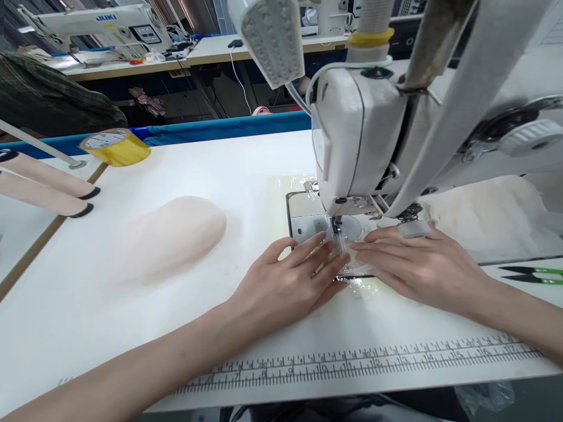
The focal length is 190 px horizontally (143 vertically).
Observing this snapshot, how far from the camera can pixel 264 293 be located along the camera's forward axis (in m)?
0.173

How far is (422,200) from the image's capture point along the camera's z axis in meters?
0.246

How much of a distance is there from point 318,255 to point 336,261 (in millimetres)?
25

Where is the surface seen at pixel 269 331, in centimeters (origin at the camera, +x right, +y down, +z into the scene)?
(-1.0, 14.0, 16.6)

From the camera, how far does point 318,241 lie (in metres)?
0.221

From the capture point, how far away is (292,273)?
17.6 cm

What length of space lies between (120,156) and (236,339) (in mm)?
482

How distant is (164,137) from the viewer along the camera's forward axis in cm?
56.3

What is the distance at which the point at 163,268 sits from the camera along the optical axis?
0.871 ft

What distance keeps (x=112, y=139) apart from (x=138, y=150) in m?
0.072

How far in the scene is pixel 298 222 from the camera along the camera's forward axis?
10.93 inches

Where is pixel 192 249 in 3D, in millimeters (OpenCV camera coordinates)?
(-117, 68, 265)

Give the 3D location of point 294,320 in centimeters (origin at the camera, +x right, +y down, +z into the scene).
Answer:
(1.2, 13.0, 16.8)

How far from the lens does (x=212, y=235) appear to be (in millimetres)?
273

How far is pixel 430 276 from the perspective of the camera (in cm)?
14.1
